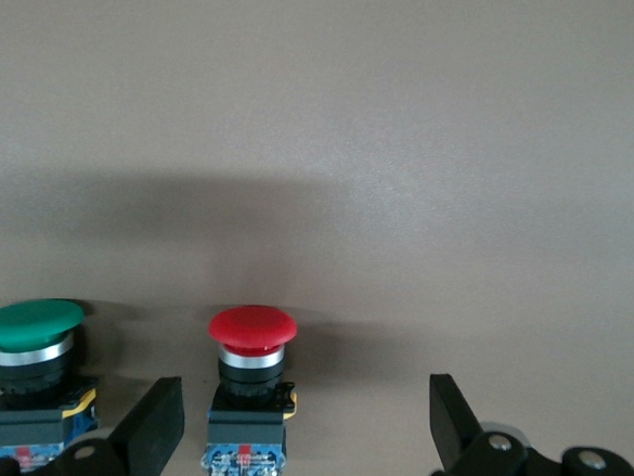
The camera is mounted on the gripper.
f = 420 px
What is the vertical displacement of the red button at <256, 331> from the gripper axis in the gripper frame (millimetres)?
14 mm up
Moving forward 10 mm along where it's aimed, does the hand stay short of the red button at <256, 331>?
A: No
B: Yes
B
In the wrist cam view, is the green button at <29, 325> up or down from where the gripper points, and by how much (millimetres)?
19 mm up
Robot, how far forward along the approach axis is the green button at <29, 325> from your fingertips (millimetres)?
11 mm
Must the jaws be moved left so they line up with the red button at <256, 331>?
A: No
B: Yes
B
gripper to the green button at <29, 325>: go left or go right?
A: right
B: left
B
